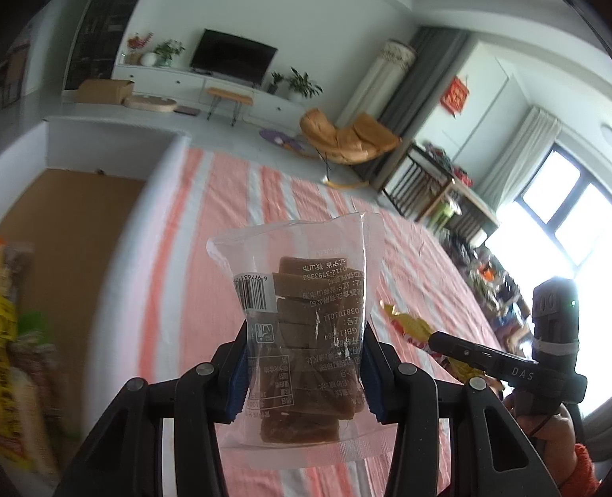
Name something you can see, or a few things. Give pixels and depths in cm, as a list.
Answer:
- white box (115, 233): 24.7 cm

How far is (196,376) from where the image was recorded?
6.8 centimetres

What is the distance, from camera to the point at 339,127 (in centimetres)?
260.5

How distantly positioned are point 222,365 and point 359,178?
8.946ft

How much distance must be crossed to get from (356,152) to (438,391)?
1.91 m

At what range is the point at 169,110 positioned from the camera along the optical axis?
1.85m

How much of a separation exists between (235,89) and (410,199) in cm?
211.1

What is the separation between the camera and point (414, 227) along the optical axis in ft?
2.61

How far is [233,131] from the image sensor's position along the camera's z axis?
208.3 centimetres

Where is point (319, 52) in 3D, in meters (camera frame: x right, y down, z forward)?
(0.153, -2.230, 2.112)

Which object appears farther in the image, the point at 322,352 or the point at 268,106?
the point at 268,106

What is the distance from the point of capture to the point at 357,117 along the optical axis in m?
2.48

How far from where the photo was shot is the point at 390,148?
2.04m

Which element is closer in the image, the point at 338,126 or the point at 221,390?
the point at 221,390

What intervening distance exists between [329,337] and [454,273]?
0.78 m

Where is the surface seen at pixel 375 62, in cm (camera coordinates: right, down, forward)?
(79.7, -217.7, 215.4)

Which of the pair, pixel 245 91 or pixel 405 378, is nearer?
pixel 405 378

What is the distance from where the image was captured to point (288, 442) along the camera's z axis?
0.08 metres
